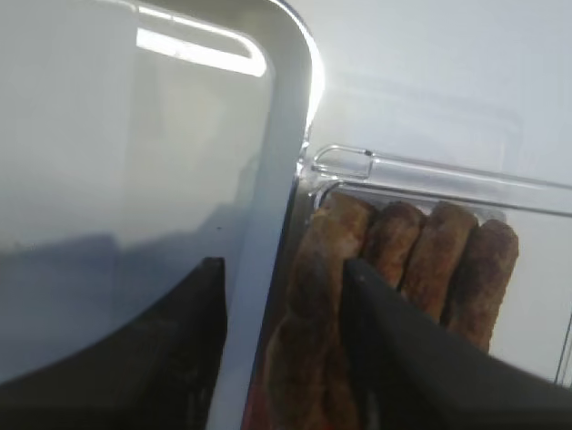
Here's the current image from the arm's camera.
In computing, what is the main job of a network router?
A router forwards data packets between different networks.
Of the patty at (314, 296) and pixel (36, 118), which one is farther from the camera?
pixel (36, 118)
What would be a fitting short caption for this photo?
Gripper reaching over browned food pieces
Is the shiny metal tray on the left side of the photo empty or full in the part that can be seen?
The visible part of the metal tray is empty.
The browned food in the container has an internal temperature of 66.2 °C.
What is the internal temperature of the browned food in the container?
66.2 °C
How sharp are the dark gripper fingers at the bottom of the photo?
The gripper fingers are blurry and out of focus.
